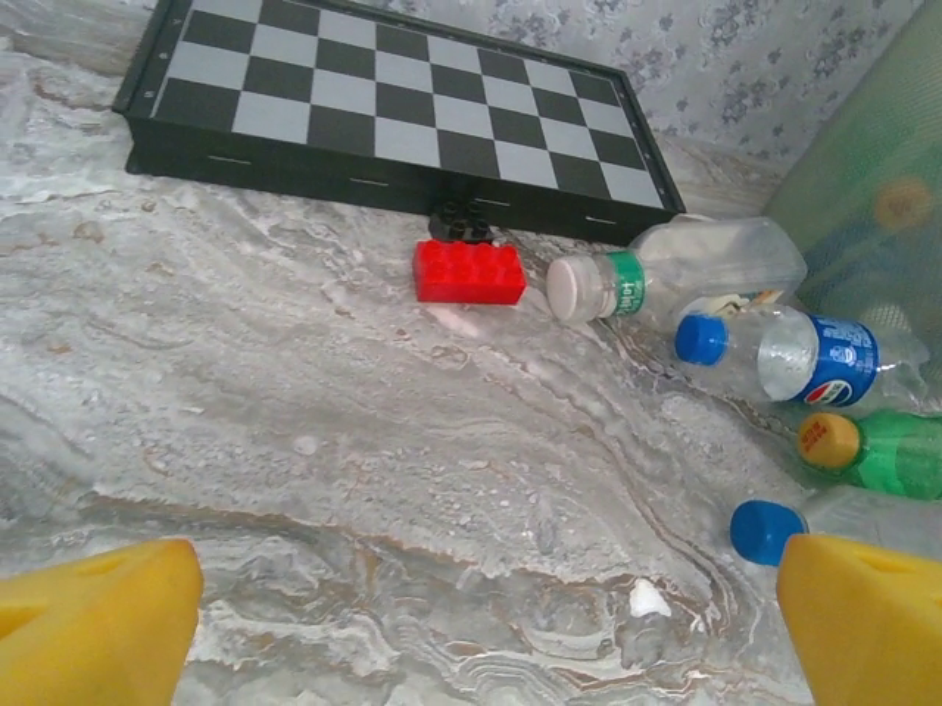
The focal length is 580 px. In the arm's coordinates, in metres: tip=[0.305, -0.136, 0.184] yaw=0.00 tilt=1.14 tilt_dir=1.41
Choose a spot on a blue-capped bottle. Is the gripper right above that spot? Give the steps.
Blue-capped bottle: pixel (770, 353)
Where the gripper would land: (349, 704)
Offset right in the picture ≈ 0.219 m
Offset up in the picture ≈ 0.186 m
Picture right, in the arm's axes = (cos(yaw), sin(yaw)) = (cos(0.00), sin(0.00)) = (1.000, 0.000)
Picture up, in the arm's axes = (-sin(yaw), cos(yaw)) = (0.000, 1.000)
Move = offset right * picture right + offset up * picture up = 0.219 * (1.000, 0.000) + 0.186 * (0.000, 1.000) = (0.219, 0.186) m
New position = tip + move = (0.305, -0.136) + (0.219, 0.186) = (0.524, 0.050) m
Length of the move = sqrt(0.219^2 + 0.186^2) = 0.287 m
Lined up (within 0.02 m)? 0.287 >= 0.02, so no
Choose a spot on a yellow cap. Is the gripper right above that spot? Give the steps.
Yellow cap: pixel (829, 437)
Where the gripper would land: (349, 704)
Offset right in the picture ≈ 0.240 m
Offset up in the picture ≈ 0.132 m
Picture right, in the arm's axes = (cos(yaw), sin(yaw)) = (cos(0.00), sin(0.00)) = (1.000, 0.000)
Picture up, in the arm's axes = (-sin(yaw), cos(yaw)) = (0.000, 1.000)
Move = offset right * picture right + offset up * picture up = 0.240 * (1.000, 0.000) + 0.132 * (0.000, 1.000) = (0.240, 0.132) m
New position = tip + move = (0.305, -0.136) + (0.240, 0.132) = (0.545, -0.004) m
Length of the move = sqrt(0.240^2 + 0.132^2) = 0.274 m
Lined up (within 0.02 m)? 0.274 >= 0.02, so no
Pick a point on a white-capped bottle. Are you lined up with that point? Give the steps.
White-capped bottle: pixel (688, 265)
Where the gripper would land: (349, 704)
Offset right in the picture ≈ 0.165 m
Offset up in the picture ≈ 0.232 m
Picture right, in the arm's axes = (cos(yaw), sin(yaw)) = (cos(0.00), sin(0.00)) = (1.000, 0.000)
Picture up, in the arm's axes = (-sin(yaw), cos(yaw)) = (0.000, 1.000)
Move = offset right * picture right + offset up * picture up = 0.165 * (1.000, 0.000) + 0.232 * (0.000, 1.000) = (0.165, 0.232) m
New position = tip + move = (0.305, -0.136) + (0.165, 0.232) = (0.470, 0.096) m
Length of the move = sqrt(0.165^2 + 0.232^2) = 0.285 m
Lined up (within 0.02 m)? 0.285 >= 0.02, so no
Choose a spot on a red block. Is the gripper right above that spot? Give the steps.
Red block: pixel (457, 272)
Where the gripper would land: (349, 704)
Offset right in the picture ≈ 0.028 m
Offset up in the picture ≈ 0.216 m
Picture right, in the arm's axes = (cos(yaw), sin(yaw)) = (cos(0.00), sin(0.00)) = (1.000, 0.000)
Picture up, in the arm's axes = (-sin(yaw), cos(yaw)) = (0.000, 1.000)
Move = offset right * picture right + offset up * picture up = 0.028 * (1.000, 0.000) + 0.216 * (0.000, 1.000) = (0.028, 0.216) m
New position = tip + move = (0.305, -0.136) + (0.028, 0.216) = (0.333, 0.080) m
Length of the move = sqrt(0.028^2 + 0.216^2) = 0.218 m
Lined up (within 0.02 m)? 0.218 >= 0.02, so no
